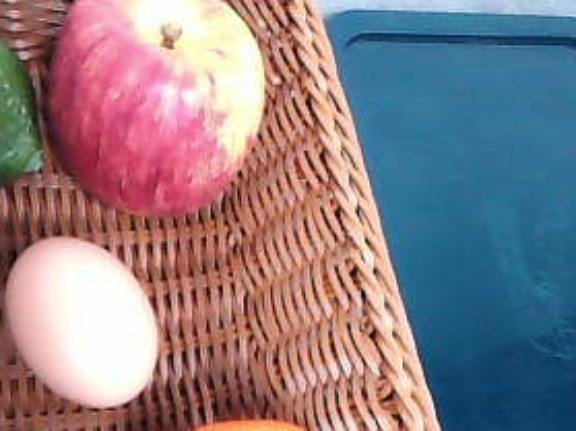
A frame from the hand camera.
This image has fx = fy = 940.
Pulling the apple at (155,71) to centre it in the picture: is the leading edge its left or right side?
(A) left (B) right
(B) right

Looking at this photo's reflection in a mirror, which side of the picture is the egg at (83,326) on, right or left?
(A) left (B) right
(B) right

